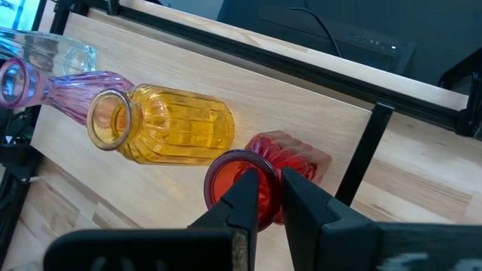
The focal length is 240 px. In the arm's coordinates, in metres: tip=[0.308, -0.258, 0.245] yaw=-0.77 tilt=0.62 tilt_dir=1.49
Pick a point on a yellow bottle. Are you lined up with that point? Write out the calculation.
Yellow bottle: at (166, 125)
Going straight down, the gripper lands at: (269, 177)
Gap right in the image ~ -0.073 m
Gap up in the image ~ 0.029 m
Image right, in the arm's axes = (cos(yaw), sin(yaw)) = (cos(-0.77), sin(-0.77)) = (0.718, -0.696)
Image up, in the arm's axes = (-sin(yaw), cos(yaw)) = (0.696, 0.718)
Move = gap right * image right + gap up * image up = -0.073 * (0.718, -0.696) + 0.029 * (0.696, 0.718) = (-0.032, 0.072) m
Target = tip + move = (0.308, -0.258) + (-0.032, 0.072) = (0.276, -0.186) m
Length of the move = sqrt((-0.032)**2 + 0.072**2) = 0.079 m
Lined up (within 0.02 m)? 0.079 >= 0.02, so no
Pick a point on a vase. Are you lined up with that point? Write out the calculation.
Vase: at (68, 92)
Going straight down, the gripper lands at: (269, 177)
Gap right in the image ~ -0.183 m
Gap up in the image ~ 0.064 m
Image right, in the arm's axes = (cos(yaw), sin(yaw)) = (cos(-0.77), sin(-0.77)) = (0.718, -0.696)
Image up, in the arm's axes = (-sin(yaw), cos(yaw)) = (0.696, 0.718)
Move = gap right * image right + gap up * image up = -0.183 * (0.718, -0.696) + 0.064 * (0.696, 0.718) = (-0.087, 0.173) m
Target = tip + move = (0.308, -0.258) + (-0.087, 0.173) = (0.221, -0.085) m
Length of the move = sqrt((-0.087)**2 + 0.173**2) = 0.194 m
Lined up (within 0.02 m)? 0.194 >= 0.02, so no
